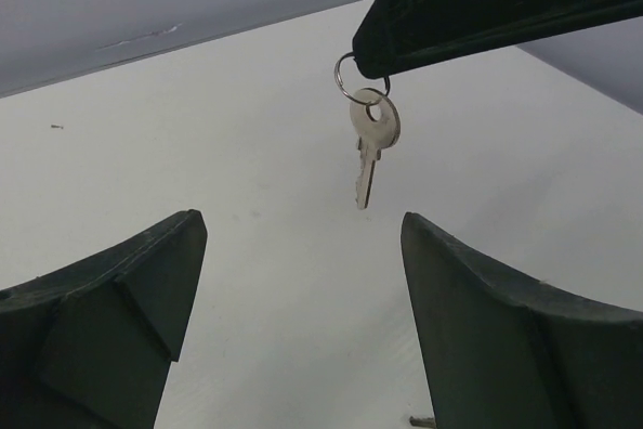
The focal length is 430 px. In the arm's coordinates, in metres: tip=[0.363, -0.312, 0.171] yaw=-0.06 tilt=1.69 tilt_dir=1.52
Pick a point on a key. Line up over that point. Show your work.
Key: at (371, 141)
Where the gripper would land: (279, 383)
Gap right in the picture ≈ 0.019 m
Gap up in the picture ≈ 0.004 m
Picture right, in the arm's axes = (cos(yaw), sin(yaw)) = (cos(-0.06), sin(-0.06)) = (0.998, -0.060)
Picture up, in the arm's axes = (-sin(yaw), cos(yaw)) = (0.060, 0.998)
Move = gap right * picture right + gap up * picture up = 0.019 * (0.998, -0.060) + 0.004 * (0.060, 0.998) = (0.019, 0.003) m
New position = tip + move = (0.363, -0.312) + (0.019, 0.003) = (0.382, -0.309) m
Distance to move = sqrt(0.019^2 + 0.003^2) = 0.019 m
Lined up before moving (within 0.02 m)? 0.019 < 0.02, so yes
